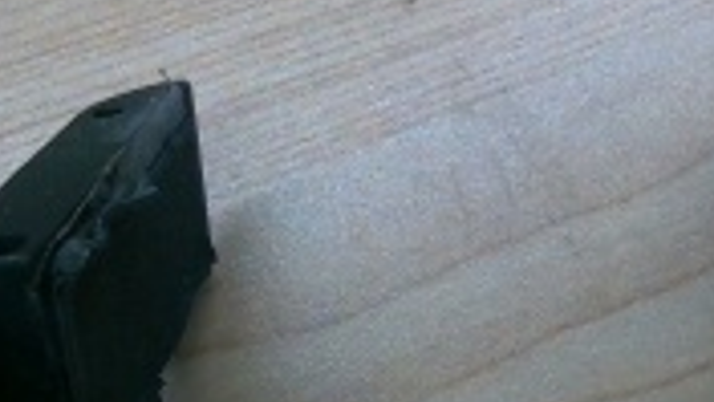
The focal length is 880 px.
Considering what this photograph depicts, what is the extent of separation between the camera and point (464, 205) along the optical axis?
0.353 feet

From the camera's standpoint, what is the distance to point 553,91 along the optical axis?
112 mm

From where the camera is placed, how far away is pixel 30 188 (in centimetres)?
7.5

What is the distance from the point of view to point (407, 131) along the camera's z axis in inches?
4.41

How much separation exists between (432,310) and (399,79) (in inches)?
1.24

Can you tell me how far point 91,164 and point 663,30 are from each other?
7.6 cm

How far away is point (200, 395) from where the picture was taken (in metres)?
0.102

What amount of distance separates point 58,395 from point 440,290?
47 mm

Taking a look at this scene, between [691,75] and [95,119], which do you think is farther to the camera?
[691,75]

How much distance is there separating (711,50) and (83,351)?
0.086 m

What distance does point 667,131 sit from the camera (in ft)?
0.357

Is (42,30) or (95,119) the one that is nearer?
(95,119)

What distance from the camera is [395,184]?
109 millimetres

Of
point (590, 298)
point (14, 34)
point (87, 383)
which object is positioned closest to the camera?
point (87, 383)

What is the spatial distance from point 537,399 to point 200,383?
0.038 meters

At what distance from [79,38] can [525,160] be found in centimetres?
6.2

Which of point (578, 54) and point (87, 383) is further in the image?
point (578, 54)

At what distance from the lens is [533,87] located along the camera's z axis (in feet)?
0.370

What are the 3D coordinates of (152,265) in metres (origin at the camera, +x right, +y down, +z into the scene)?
(-0.018, 0.006, 0.082)

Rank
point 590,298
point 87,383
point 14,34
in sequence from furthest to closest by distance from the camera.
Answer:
point 14,34 > point 590,298 > point 87,383

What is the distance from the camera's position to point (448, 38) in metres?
0.117

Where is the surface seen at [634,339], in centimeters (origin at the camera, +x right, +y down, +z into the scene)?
(3.2, 1.6, 9.9)

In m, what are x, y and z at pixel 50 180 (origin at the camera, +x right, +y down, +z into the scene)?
(-0.025, -0.002, 0.076)
